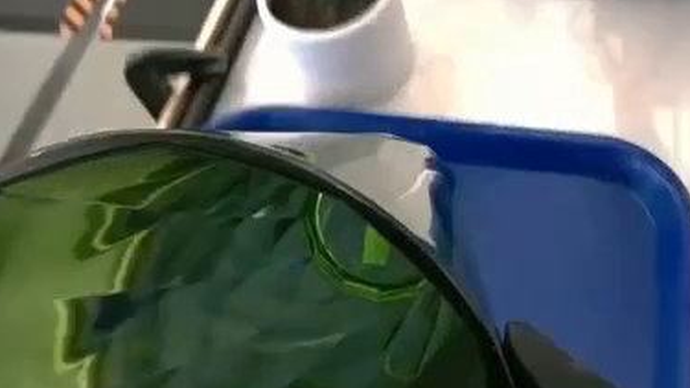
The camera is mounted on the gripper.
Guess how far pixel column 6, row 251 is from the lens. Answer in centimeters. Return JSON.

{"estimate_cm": 13}

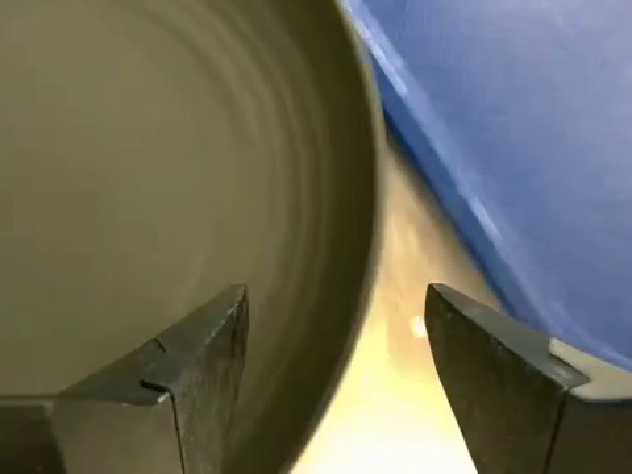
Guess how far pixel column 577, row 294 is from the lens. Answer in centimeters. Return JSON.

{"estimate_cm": 13}

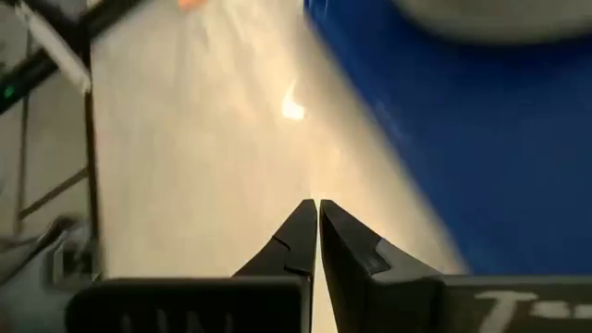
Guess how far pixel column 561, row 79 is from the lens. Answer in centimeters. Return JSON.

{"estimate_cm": 23}

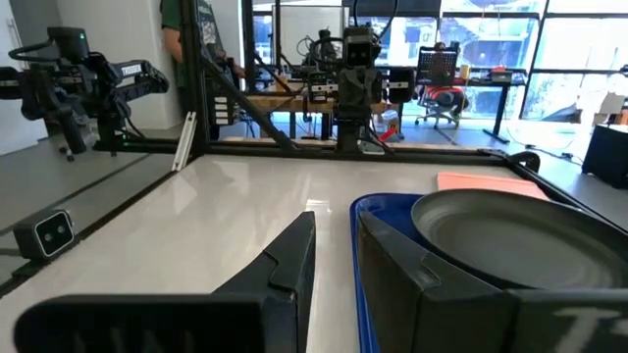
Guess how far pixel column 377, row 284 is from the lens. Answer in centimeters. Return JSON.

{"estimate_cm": 8}

